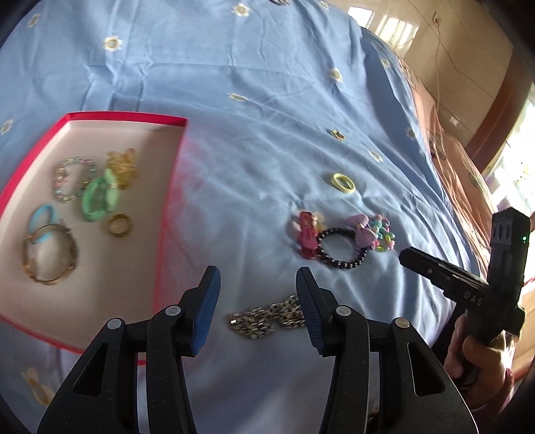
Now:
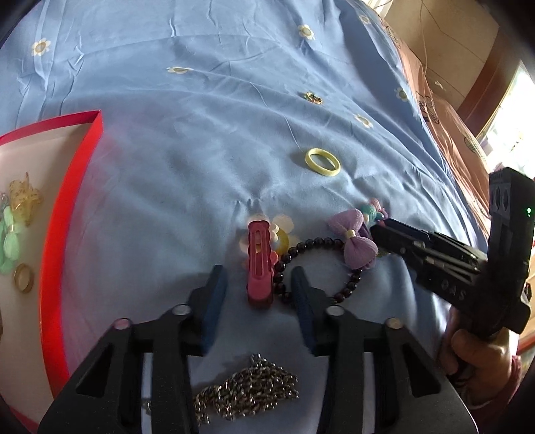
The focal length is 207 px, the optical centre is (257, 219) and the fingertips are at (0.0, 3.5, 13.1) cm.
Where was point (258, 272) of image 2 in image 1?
[308, 236]
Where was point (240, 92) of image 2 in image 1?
[286, 125]
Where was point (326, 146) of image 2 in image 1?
[346, 172]
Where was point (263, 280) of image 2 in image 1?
[311, 241]
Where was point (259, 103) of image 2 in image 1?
[300, 136]
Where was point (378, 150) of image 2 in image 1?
[383, 179]
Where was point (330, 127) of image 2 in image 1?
[349, 159]
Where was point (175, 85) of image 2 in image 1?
[238, 111]
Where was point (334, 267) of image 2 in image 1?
[348, 247]
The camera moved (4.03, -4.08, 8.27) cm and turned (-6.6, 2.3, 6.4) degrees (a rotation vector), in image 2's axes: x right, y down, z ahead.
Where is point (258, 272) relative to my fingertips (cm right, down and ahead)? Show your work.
Match in image 1: (308, 236)
Lens distortion: small
Corrected for the turn = (308, 236) rotated by (6.6, -2.3, -6.4) degrees = (299, 207)
Disparity in y = 207 − 272 = -65 px
Pixels from centre = 207 − 219 = -12 px
Depth = (focal length × move down − pixels from centre × move ahead) ÷ disparity = (207 × (-4.08) − (-12) × 8.27) ÷ (-65) = (-844.56 − (-99.24)) ÷ (-65) = -745.32 ÷ (-65) = 11.5 cm
Right of the camera = (x − centre x) × depth ÷ focal length = (258 − 257) × 11.5 ÷ 207 = 0.1 cm
Down from the camera = (y − centre y) × depth ÷ focal length = (272 − 219) × 11.5 ÷ 207 = 2.9 cm
Offset = (right, down, depth) − fingertips = (0.1, 2.9, 11.5) − (0.0, 3.5, 13.1) = (0.1, -0.6, -1.6) cm
Would the fingertips close on that exact spot? yes
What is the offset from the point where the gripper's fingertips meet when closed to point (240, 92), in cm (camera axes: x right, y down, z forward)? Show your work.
Match in image 1: (286, 125)
Lens distortion: too large to triangulate
Depth by eye ≈ 23.3 cm
Right of the camera ≈ -2.3 cm
Down from the camera ≈ -16.6 cm
Offset = (right, down, depth) − fingertips = (-2.3, -16.6, 23.3) − (0.0, 3.5, 13.1) = (-2.3, -20.1, 10.2) cm
Would the fingertips close on that exact spot? no
